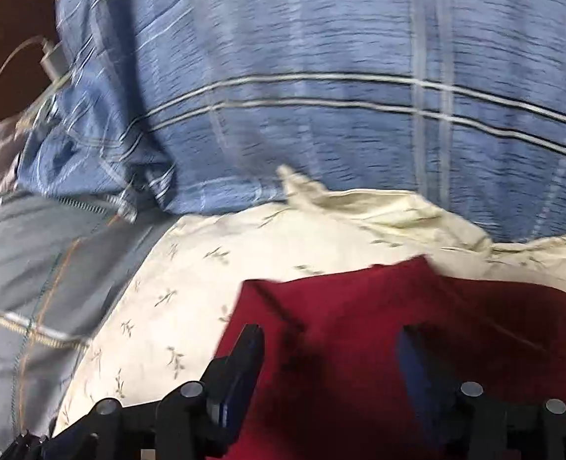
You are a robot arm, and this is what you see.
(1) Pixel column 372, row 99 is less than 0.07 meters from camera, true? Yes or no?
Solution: No.
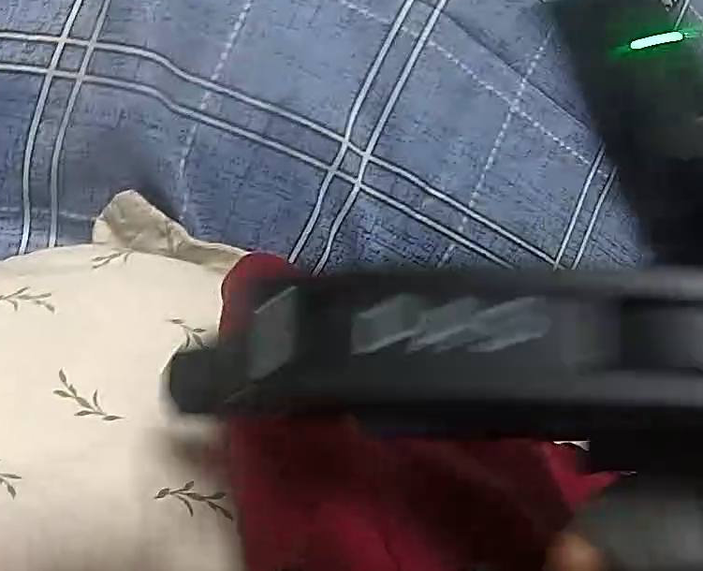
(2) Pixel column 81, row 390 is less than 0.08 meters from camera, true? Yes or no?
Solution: No.
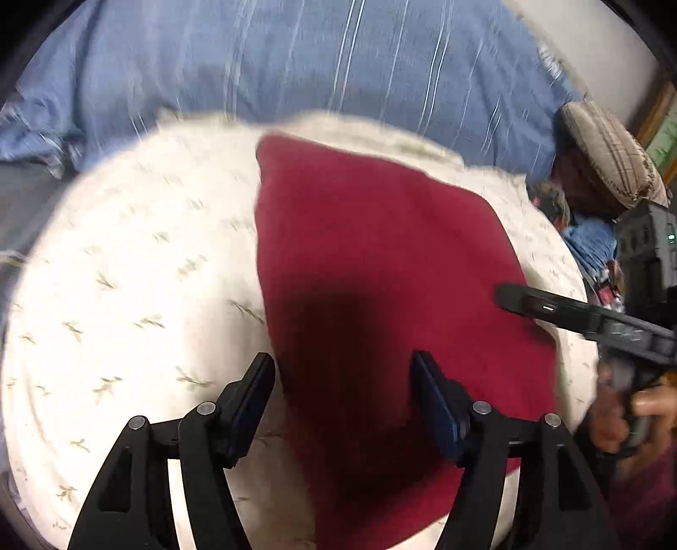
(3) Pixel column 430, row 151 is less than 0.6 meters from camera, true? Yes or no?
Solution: Yes.
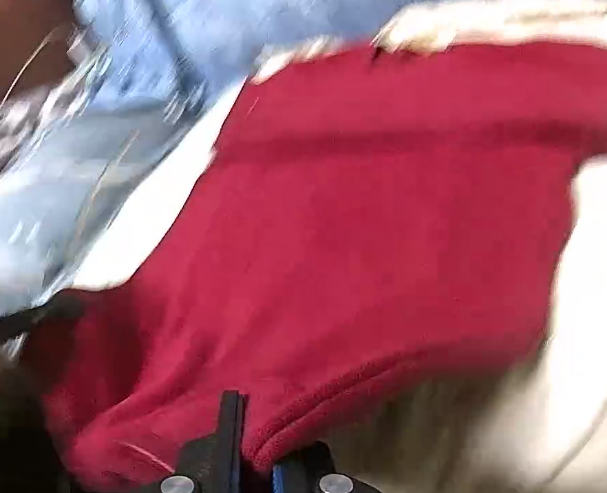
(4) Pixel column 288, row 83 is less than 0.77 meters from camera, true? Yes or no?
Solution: Yes.
